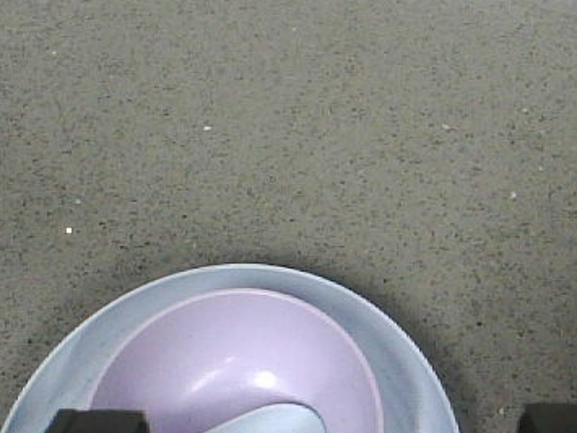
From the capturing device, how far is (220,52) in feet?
1.825

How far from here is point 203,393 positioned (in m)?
0.407

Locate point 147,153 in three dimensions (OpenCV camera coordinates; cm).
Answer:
(-8.8, -3.9, 51.3)

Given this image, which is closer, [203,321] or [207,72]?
[203,321]

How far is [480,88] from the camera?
1.716 feet

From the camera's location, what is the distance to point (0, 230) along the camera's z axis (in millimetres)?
488

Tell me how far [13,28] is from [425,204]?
12.50 inches

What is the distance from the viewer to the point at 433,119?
0.511 m

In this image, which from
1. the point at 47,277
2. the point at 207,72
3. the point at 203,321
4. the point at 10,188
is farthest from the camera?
the point at 207,72

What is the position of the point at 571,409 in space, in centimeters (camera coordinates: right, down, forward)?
(3.9, 2.6, 10.7)

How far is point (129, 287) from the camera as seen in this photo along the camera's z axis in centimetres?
46.0

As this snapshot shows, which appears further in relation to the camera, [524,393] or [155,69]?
[155,69]

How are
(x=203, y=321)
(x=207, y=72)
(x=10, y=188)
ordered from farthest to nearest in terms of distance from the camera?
1. (x=207, y=72)
2. (x=10, y=188)
3. (x=203, y=321)

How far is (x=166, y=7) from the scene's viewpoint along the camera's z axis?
58.5 cm

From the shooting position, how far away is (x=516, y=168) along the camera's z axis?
0.485 meters

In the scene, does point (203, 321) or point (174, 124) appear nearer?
point (203, 321)

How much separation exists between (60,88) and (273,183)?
0.542 ft

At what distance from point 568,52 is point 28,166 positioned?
357 mm

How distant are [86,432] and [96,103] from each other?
459 mm

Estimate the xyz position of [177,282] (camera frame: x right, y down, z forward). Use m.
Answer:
(-0.058, 0.035, 0.427)

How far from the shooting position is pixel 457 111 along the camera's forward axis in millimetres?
513

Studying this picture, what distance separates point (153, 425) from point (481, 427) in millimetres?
164

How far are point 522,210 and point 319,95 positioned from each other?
0.152 m
